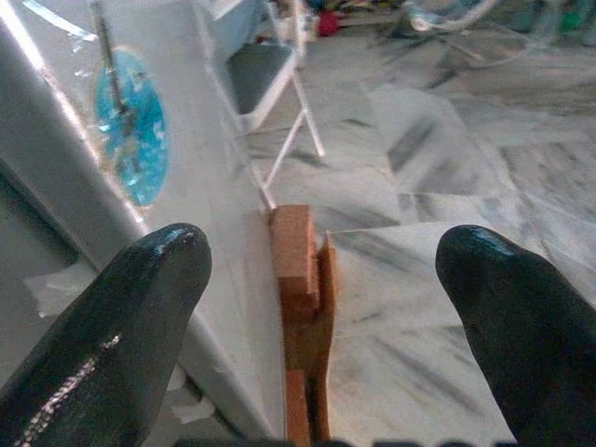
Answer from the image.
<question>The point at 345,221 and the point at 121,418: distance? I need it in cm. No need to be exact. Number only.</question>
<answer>106</answer>
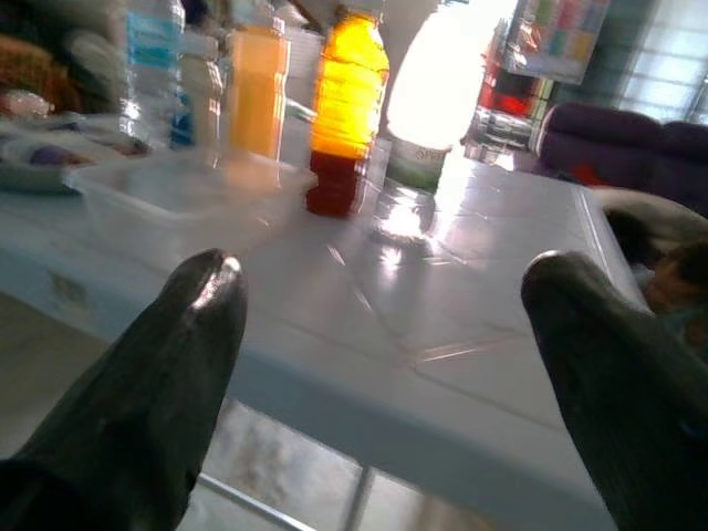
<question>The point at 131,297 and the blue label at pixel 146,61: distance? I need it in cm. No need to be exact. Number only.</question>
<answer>36</answer>
